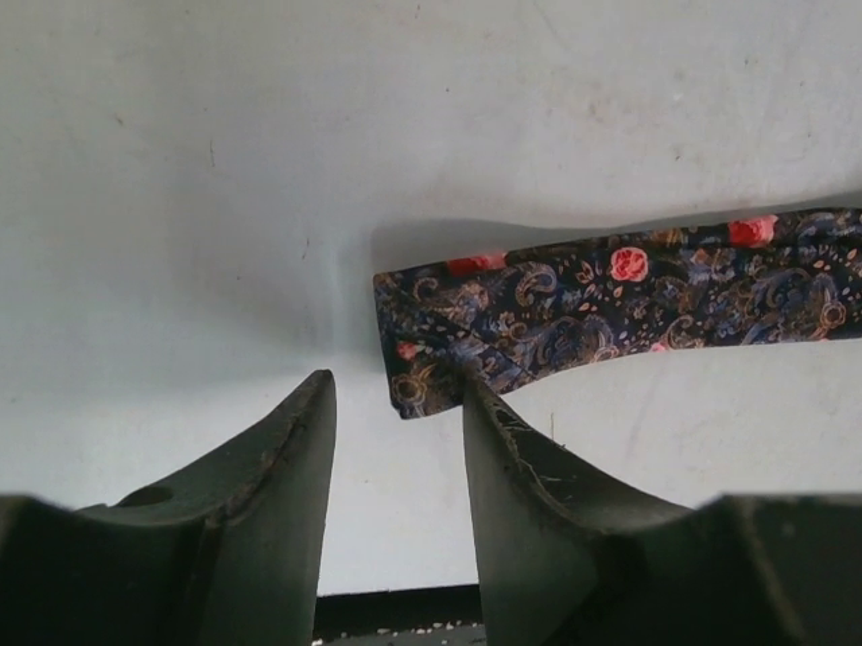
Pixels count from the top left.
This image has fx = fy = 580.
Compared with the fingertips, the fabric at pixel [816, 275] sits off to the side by 13 centimetres to the right.
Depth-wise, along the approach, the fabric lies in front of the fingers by 5 centimetres.
